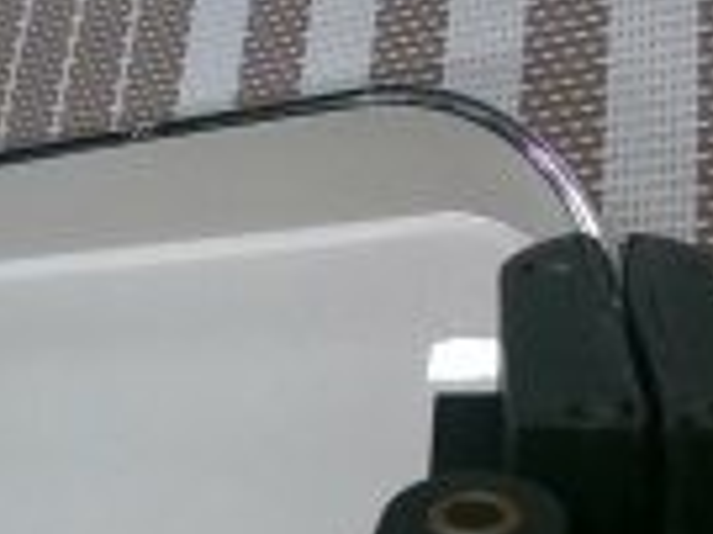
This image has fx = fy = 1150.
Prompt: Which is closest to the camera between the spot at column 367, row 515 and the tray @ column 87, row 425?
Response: I'd say the spot at column 367, row 515.

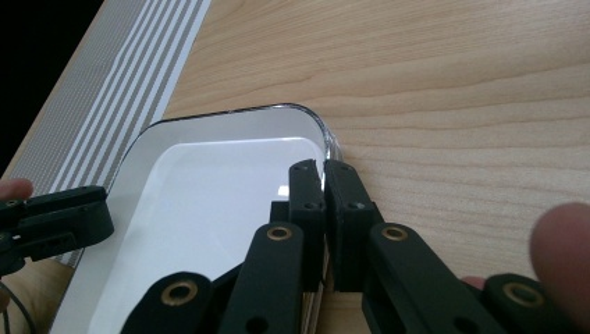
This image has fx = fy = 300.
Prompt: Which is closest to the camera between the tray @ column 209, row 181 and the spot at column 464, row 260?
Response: I'd say the spot at column 464, row 260.

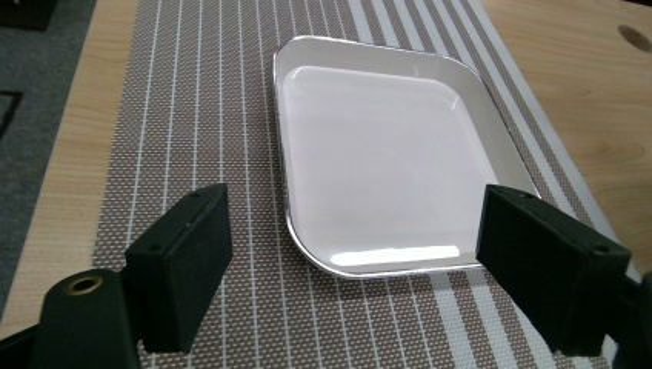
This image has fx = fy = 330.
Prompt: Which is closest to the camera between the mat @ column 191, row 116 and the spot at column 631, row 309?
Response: I'd say the spot at column 631, row 309.

